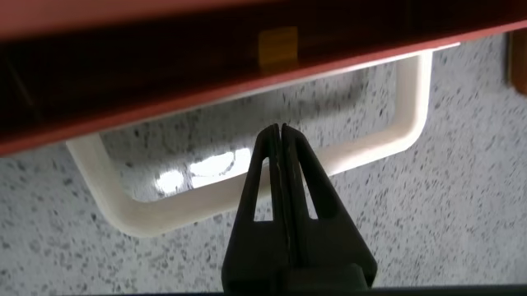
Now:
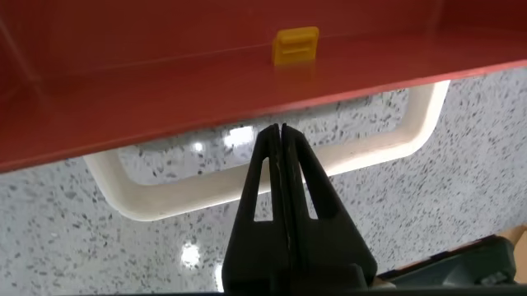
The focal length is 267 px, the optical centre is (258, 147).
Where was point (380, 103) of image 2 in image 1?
[369, 225]
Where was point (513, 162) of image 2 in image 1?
[494, 242]
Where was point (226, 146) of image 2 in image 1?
hidden
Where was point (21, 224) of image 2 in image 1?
out of view
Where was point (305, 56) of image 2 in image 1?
moved
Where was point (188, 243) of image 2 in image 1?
out of view
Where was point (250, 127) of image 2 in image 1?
hidden
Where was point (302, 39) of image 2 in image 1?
moved
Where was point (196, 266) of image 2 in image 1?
out of view
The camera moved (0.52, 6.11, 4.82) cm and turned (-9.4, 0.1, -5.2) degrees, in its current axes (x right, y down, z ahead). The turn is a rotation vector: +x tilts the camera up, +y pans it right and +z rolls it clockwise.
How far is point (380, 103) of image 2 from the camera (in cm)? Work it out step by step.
In image 1: (369, 225)
Lens distortion: small
With the camera's turn undone = (369, 225) rotated by (9.4, -0.1, 5.2) degrees = (359, 188)
Shift in y = 188 − 103 = 85 px
Pixels from centre = 188 − 147 = 41 px
Depth = (focal length × move down − pixels from centre × move ahead) / shift = (267 × 6.11 − 41 × 4.82) / 85 = (1631.37 − 197.62) / 85 = 1433.75 / 85 = 16.9 cm
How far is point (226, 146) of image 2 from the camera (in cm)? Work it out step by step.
In image 1: hidden, so can't triangulate
Depth by eye ≈ 14.6 cm
